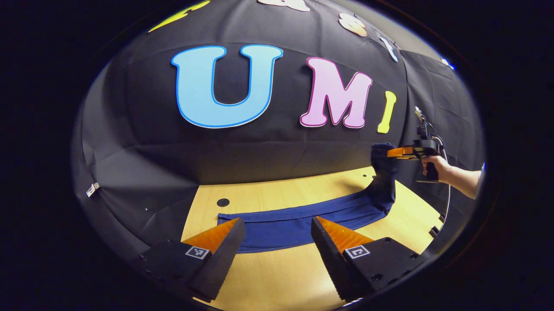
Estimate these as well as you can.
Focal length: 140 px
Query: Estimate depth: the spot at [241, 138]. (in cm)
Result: Somewhere near 46.6 cm.
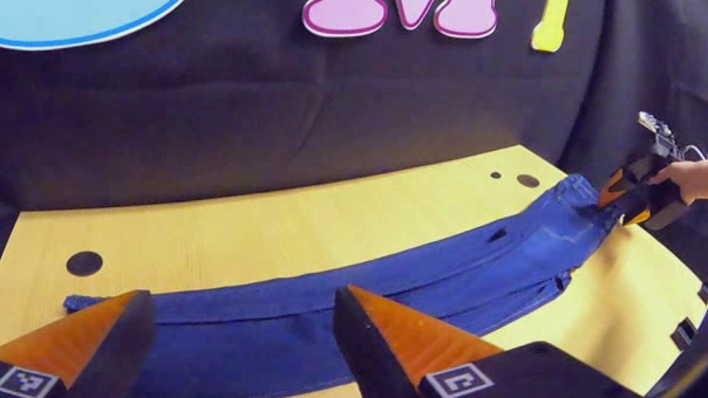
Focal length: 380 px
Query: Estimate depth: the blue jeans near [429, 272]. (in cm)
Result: Somewhere near 54.5 cm.
